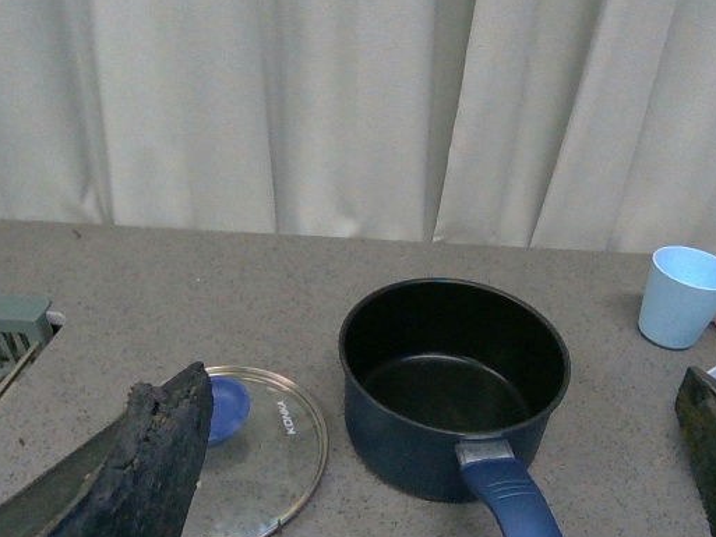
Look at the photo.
Input: the pot at (455, 367) less than 10 inches from the end effector fingertips
(Y/N)
Output: N
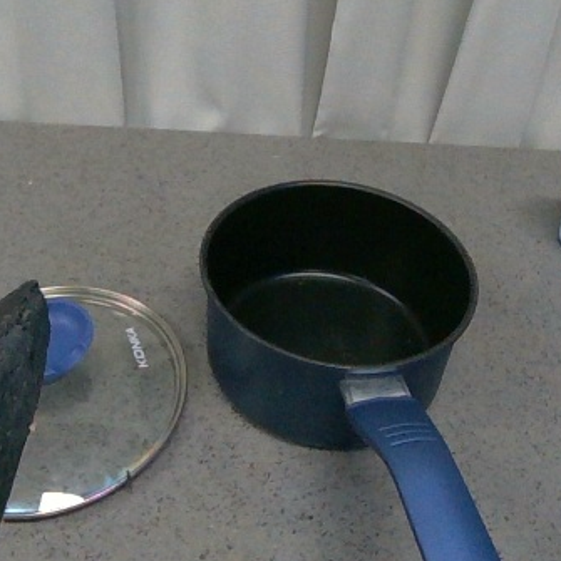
Input: the pot at (340, 290) less than 10 inches from the end effector fingertips
(Y/N)
Output: N
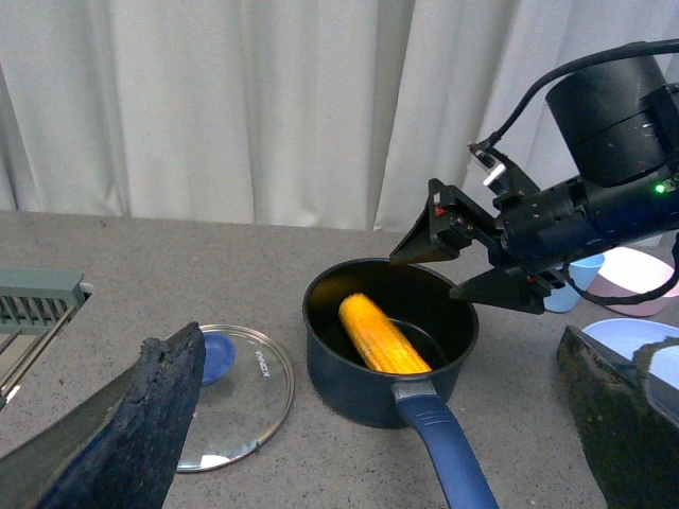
Input: the lidless pot at (439, 323) less than 7 inches from the end effector fingertips
(Y/N)
Output: N
